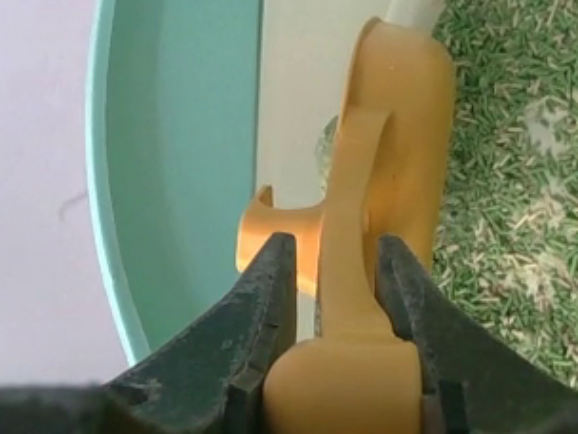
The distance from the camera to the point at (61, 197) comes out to 0.640 meters.
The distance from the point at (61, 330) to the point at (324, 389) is 0.631 meters.
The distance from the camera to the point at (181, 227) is 0.283 meters.
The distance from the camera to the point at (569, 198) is 0.259 meters.
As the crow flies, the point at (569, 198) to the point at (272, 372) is 0.203 meters.
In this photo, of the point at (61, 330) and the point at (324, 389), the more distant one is the point at (61, 330).
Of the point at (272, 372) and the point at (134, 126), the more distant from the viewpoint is the point at (134, 126).
